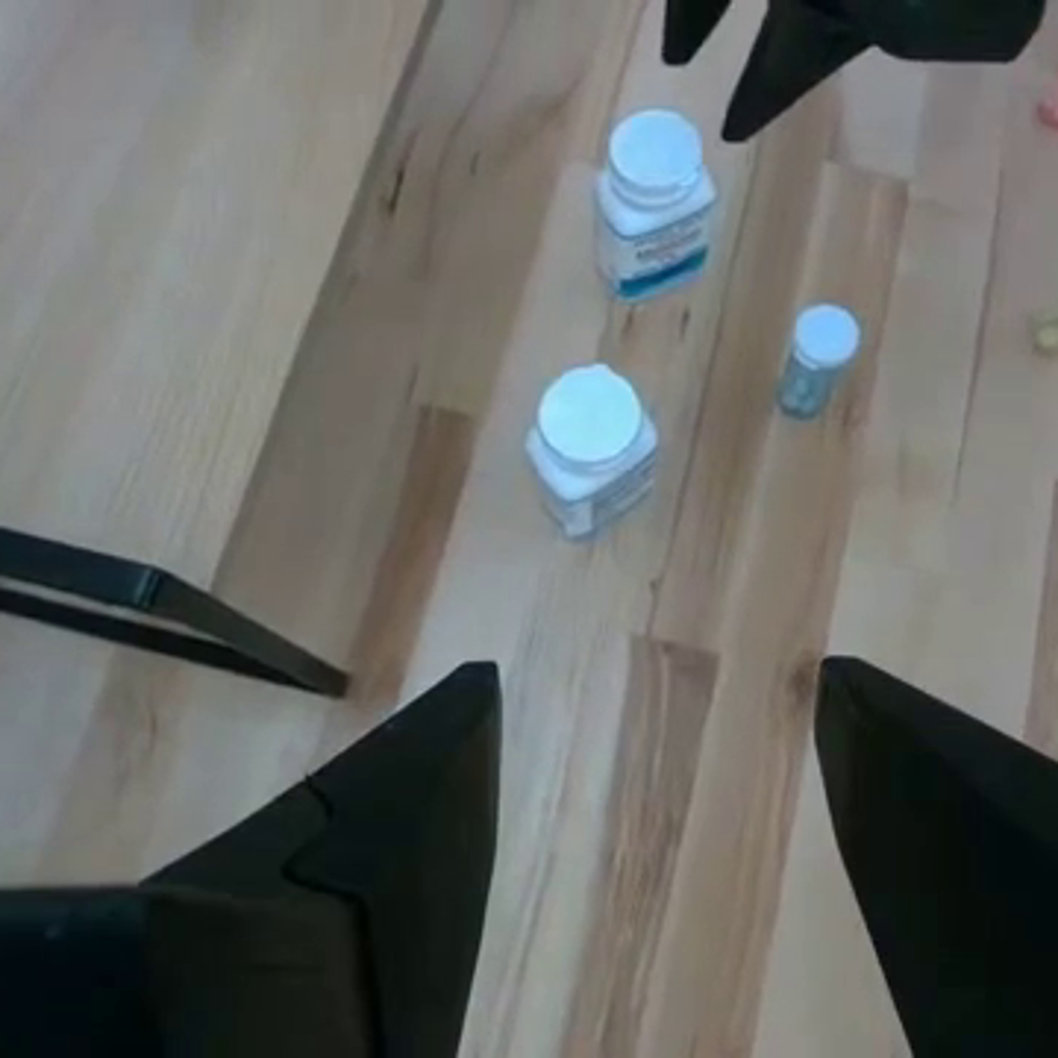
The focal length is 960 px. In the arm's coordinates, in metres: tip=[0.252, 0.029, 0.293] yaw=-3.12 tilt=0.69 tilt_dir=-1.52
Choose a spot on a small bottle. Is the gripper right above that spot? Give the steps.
Small bottle: pixel (656, 192)
Spot straight below the gripper: (617, 829)
Offset right in the picture ≈ 0.020 m
Offset up in the picture ≈ 0.250 m
Picture right, in the arm's axes = (cos(yaw), sin(yaw)) = (cos(-3.12), sin(-3.12)) = (-1.000, -0.022)
Picture up, in the arm's axes = (-sin(yaw), cos(yaw)) = (0.022, -1.000)
Move = offset right · picture right + offset up · picture up = 0.020 · (-1.000, -0.022) + 0.250 · (0.022, -1.000) = (-0.015, -0.250) m
Goal = tip + move = (0.252, 0.029) + (-0.015, -0.250) = (0.237, -0.221) m
Length of the move = √((-0.015)² + (-0.250)²) = 0.250 m
Lined up (within 0.02 m)? 0.250 ≥ 0.02, so no
